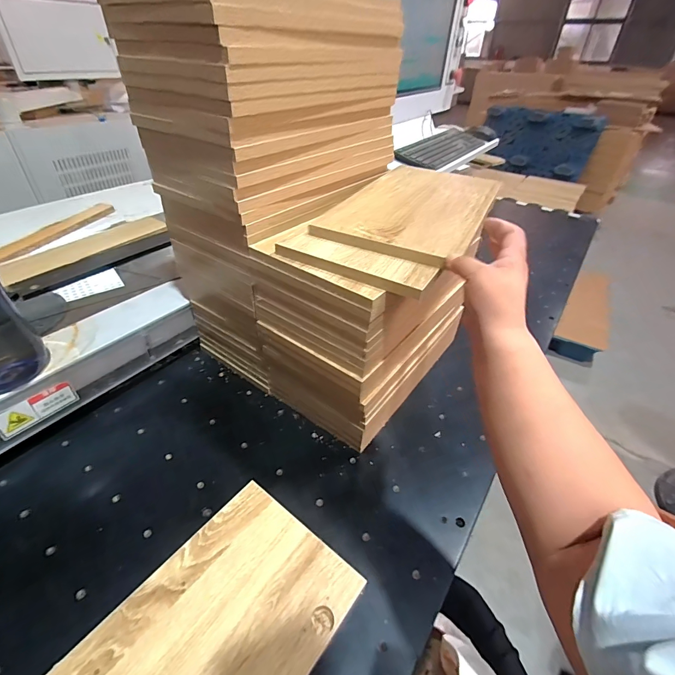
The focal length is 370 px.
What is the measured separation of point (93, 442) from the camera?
57.9 cm

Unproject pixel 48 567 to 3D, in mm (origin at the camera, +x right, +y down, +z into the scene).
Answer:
(-352, 280, 445)

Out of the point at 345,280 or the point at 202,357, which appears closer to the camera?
the point at 345,280

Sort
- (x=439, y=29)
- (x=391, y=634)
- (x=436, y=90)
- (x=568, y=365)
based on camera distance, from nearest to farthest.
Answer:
(x=391, y=634) → (x=439, y=29) → (x=436, y=90) → (x=568, y=365)

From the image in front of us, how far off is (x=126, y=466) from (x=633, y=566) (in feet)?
1.941

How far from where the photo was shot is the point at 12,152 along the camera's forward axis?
1.802 metres

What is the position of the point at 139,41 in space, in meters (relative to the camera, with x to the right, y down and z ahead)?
(-0.224, -0.334, 0.406)

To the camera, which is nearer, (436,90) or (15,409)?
(15,409)

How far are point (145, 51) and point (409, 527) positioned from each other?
666 millimetres

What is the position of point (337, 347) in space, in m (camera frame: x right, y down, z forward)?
(-0.001, 0.013, 0.473)

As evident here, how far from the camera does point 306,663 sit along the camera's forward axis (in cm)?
37.5

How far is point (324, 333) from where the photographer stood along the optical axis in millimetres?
479

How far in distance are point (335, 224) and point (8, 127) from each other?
2.222 meters

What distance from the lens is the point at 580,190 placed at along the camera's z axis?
2065 millimetres

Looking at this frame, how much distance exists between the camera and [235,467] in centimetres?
54.9

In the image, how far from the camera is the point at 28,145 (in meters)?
1.809

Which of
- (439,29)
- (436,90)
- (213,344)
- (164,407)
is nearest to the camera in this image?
(164,407)

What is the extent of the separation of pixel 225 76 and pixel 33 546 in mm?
601

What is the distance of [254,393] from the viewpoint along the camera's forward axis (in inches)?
26.06

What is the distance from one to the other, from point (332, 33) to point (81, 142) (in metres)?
2.070

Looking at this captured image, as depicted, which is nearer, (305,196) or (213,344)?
(305,196)

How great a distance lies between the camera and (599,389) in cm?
206.2

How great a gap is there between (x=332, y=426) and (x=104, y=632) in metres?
0.353
